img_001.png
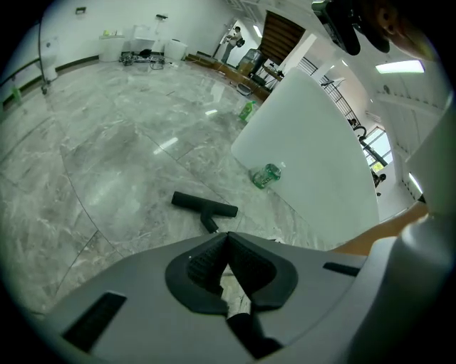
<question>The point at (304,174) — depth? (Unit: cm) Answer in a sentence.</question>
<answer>It's about 54.0 cm away.</answer>
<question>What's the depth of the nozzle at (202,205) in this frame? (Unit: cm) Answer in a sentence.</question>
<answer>I'd say 38.4 cm.</answer>
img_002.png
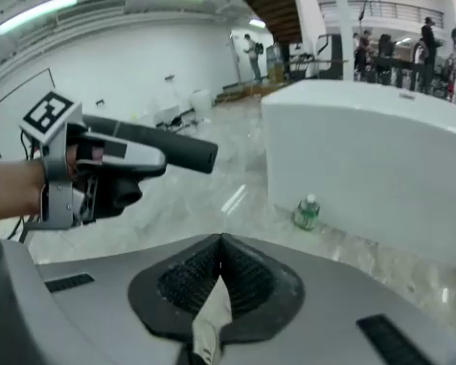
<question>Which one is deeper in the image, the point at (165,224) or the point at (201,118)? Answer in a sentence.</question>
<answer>The more distant is the point at (201,118).</answer>
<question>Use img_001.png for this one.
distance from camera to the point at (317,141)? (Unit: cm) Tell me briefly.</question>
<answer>Estimated at 40.7 cm.</answer>
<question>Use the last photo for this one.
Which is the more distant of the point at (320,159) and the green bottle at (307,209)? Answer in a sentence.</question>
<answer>That would be the green bottle at (307,209).</answer>
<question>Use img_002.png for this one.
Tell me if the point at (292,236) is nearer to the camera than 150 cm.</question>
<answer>yes</answer>
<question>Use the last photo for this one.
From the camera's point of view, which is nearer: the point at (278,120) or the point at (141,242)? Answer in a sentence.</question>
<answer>It's the point at (278,120).</answer>
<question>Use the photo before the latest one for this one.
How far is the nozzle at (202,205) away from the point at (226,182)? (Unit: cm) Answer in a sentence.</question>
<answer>It's about 19.8 cm.</answer>
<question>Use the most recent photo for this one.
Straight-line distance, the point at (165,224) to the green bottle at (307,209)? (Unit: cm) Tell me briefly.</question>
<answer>Around 83.4 cm.</answer>
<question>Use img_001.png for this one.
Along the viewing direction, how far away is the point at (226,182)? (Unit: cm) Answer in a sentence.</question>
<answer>Its depth is about 54.1 cm.</answer>
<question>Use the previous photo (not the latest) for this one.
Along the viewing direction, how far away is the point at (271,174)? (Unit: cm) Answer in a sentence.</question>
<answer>The point at (271,174) sits about 52.9 cm away.</answer>
